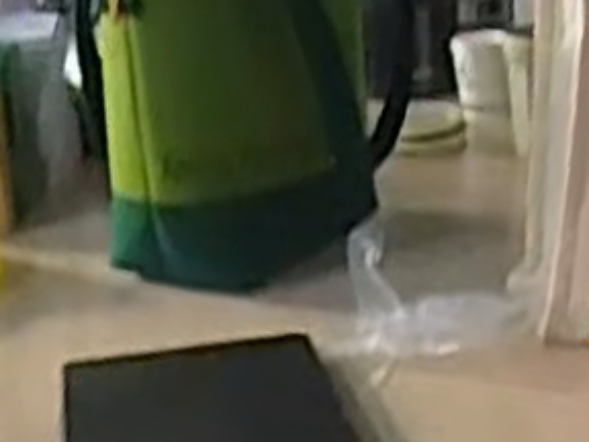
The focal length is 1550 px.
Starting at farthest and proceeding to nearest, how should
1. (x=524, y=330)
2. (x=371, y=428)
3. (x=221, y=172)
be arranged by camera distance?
(x=221, y=172), (x=524, y=330), (x=371, y=428)

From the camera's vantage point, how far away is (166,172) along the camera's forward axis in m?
1.316

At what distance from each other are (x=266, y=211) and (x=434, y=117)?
0.527 metres

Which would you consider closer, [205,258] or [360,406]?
[360,406]

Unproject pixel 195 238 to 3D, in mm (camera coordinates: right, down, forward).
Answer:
(-85, 15, 1330)

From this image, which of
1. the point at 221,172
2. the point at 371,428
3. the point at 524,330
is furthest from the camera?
the point at 221,172

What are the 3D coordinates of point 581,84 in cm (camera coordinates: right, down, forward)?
(21.4, -10.1, 116.9)

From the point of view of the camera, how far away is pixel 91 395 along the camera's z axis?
1090 mm

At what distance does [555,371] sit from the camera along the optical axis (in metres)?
1.114

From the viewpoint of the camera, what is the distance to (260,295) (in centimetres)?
136.9

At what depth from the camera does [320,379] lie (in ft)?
3.542

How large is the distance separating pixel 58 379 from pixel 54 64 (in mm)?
615

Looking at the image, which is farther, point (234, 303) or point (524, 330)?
point (234, 303)

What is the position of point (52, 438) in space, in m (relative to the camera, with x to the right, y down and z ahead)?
(-0.169, 0.152, 1.071)

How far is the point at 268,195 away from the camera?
130.6cm

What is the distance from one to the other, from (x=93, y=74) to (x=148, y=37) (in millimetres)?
146

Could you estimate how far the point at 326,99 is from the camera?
50.53 inches

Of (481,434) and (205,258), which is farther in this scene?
(205,258)

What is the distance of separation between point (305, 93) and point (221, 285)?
19.3cm

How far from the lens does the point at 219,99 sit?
4.201 feet

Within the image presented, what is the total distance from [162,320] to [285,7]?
280 millimetres

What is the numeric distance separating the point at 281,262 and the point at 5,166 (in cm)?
37.4

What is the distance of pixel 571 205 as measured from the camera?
1189 millimetres
